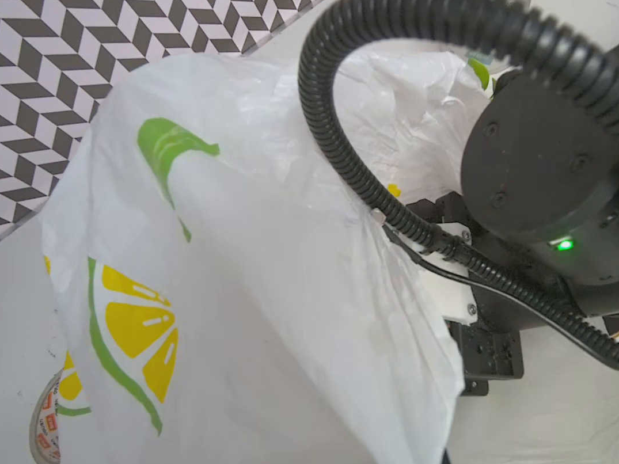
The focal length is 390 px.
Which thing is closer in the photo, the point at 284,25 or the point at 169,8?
the point at 169,8

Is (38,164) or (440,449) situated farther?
(38,164)

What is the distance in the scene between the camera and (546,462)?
246mm

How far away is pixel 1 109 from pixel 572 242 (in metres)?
0.594

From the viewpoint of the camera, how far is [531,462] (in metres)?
0.251

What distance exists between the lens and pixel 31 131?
54.7cm

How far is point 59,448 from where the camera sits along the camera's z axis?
0.403 m

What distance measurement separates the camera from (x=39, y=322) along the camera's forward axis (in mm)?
498

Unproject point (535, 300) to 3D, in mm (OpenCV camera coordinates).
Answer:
(94, 27, 145)

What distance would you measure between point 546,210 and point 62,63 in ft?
1.843

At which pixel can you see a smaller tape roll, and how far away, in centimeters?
(49,429), 41.3 centimeters

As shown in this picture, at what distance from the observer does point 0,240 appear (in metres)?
0.597

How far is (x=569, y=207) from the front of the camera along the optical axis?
0.305 feet

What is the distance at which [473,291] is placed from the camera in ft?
0.591

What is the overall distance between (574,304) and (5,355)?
0.553 m

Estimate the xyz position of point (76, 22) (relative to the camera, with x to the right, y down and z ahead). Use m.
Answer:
(-0.241, -0.212, 0.501)

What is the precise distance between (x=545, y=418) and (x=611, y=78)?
28.3cm

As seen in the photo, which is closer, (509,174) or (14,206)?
(509,174)
